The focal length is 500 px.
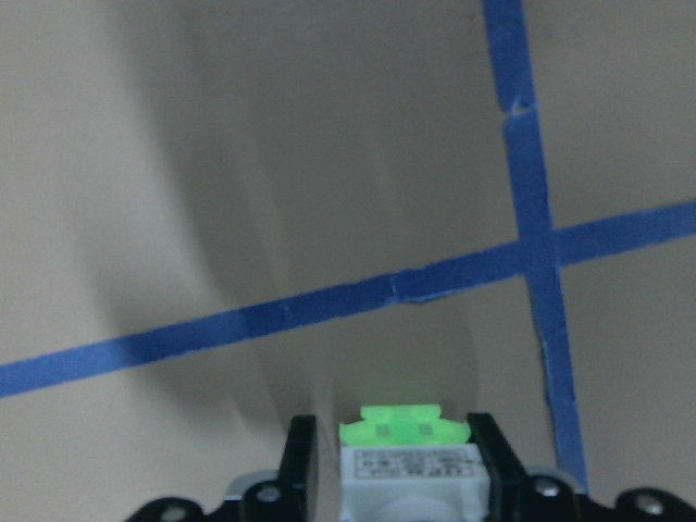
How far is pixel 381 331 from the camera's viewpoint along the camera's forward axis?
14.8 cm

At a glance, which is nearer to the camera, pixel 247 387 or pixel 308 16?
pixel 308 16

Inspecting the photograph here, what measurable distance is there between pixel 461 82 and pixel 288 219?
59 mm

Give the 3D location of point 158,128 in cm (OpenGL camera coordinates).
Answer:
(-5.1, 3.4, -13.2)

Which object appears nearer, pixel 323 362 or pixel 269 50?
pixel 269 50

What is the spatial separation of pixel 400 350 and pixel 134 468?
91 millimetres

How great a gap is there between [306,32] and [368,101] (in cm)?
2.3

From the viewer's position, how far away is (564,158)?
138mm

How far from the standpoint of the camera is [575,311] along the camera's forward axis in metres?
0.149

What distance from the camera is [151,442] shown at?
0.505 feet

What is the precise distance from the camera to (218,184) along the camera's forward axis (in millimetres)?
136

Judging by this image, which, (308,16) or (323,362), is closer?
(308,16)

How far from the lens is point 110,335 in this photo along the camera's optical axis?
0.145 meters

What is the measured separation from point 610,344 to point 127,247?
144 millimetres

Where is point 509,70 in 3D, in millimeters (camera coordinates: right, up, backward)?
(41, 49, -131)

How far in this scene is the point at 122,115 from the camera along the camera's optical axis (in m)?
0.131

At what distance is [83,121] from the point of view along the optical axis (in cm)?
13.1

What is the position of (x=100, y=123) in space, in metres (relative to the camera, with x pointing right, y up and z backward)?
(-0.066, 0.035, -0.131)

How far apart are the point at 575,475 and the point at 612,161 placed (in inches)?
3.96

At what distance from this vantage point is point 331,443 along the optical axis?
0.156 meters

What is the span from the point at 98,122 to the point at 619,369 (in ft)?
0.542
